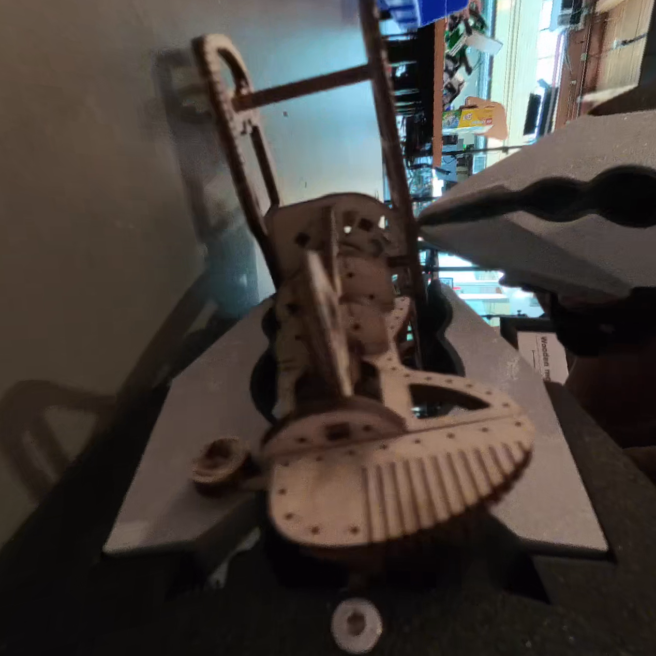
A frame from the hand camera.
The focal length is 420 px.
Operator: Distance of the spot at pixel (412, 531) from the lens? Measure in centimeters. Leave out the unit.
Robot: 5.1
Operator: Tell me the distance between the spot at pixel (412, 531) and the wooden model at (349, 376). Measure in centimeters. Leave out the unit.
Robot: 3.1
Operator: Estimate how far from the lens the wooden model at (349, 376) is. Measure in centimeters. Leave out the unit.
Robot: 7.6
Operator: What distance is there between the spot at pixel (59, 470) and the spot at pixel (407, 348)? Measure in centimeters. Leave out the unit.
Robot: 8.5
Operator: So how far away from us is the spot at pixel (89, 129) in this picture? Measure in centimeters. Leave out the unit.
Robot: 8.3
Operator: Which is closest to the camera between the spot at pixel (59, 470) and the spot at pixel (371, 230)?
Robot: spot at pixel (59, 470)
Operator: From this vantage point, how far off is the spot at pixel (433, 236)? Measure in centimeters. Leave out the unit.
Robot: 12.2
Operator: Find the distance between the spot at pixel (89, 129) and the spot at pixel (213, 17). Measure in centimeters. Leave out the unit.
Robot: 7.0
